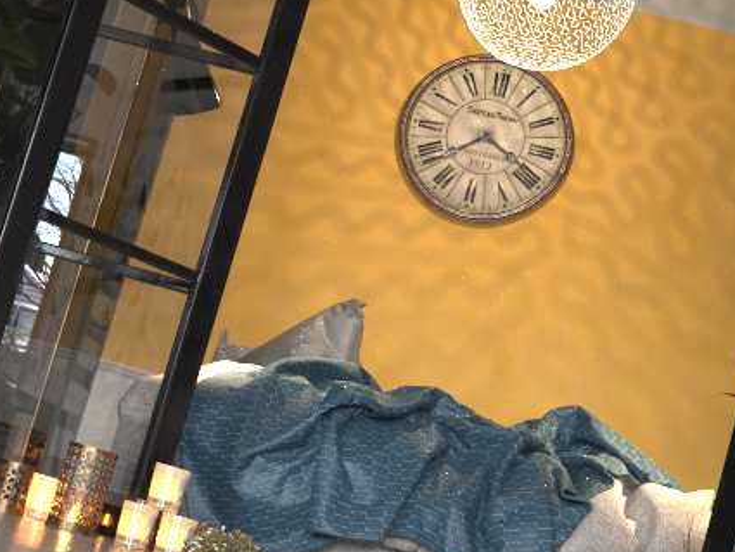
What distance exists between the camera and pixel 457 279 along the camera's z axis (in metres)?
6.47

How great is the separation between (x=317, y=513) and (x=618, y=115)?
3.12 meters

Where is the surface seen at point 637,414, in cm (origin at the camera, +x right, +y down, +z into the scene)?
(108, 56, 637)

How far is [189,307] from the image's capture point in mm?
3697

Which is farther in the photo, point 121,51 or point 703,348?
point 703,348

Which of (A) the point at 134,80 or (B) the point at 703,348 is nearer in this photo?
(A) the point at 134,80

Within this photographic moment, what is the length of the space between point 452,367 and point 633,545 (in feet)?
7.69

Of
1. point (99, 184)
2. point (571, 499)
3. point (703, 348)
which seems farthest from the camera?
point (703, 348)

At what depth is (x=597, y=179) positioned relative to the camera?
21.5 ft

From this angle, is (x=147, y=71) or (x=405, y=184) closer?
(x=147, y=71)

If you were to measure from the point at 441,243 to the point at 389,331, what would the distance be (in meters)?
0.43

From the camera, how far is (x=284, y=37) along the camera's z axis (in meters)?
3.84

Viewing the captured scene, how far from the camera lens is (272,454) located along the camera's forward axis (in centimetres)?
408

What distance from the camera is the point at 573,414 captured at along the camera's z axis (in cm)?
471

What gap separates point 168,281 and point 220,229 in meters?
0.19

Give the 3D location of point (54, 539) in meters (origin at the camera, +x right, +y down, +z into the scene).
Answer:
(-0.57, 0.48, 2.74)

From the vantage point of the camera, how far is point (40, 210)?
11.1 feet

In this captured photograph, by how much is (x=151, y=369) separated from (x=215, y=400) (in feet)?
1.84

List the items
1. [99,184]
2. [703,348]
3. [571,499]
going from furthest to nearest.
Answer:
1. [703,348]
2. [571,499]
3. [99,184]

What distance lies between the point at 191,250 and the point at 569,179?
3.13 meters

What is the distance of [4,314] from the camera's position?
10.9 feet

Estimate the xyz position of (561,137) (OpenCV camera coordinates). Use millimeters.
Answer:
(793, -572, 6532)

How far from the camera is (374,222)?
6.51m
